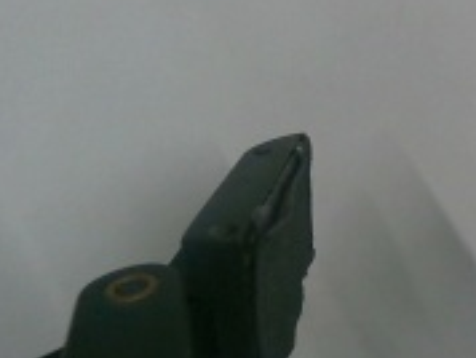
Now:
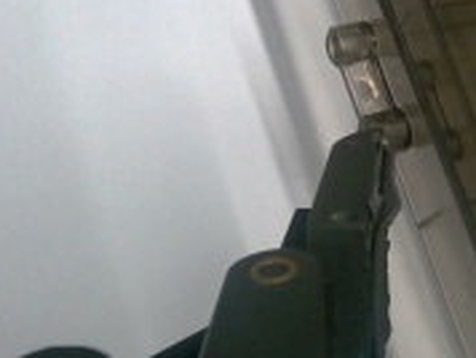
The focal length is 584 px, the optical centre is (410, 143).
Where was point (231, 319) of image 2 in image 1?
on the gripper
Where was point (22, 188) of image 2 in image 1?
out of view
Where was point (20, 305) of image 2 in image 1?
[306, 61]
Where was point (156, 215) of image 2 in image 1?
out of view
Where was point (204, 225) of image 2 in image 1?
out of view
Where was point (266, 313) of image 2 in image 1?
on the gripper
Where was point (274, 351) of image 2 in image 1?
on the gripper
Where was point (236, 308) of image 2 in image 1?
on the gripper
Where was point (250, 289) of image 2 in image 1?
on the gripper
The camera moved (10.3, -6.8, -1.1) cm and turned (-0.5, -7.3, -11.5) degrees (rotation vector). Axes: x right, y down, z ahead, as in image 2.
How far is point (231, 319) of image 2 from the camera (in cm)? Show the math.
Match in image 1: it moves with the camera, so can't triangulate
Depth by eye ≈ 6.1 cm
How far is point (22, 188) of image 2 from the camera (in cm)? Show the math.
Match in image 1: out of view, so can't triangulate
Depth by eye ≈ 16.4 cm
